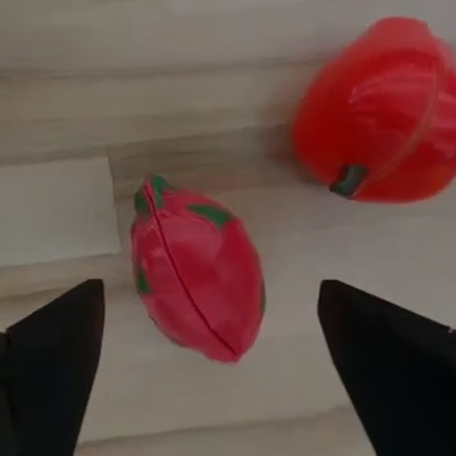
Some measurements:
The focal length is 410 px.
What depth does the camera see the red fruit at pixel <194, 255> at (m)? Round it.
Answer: 0.13 metres
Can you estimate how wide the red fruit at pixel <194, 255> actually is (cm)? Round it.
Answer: 4 centimetres
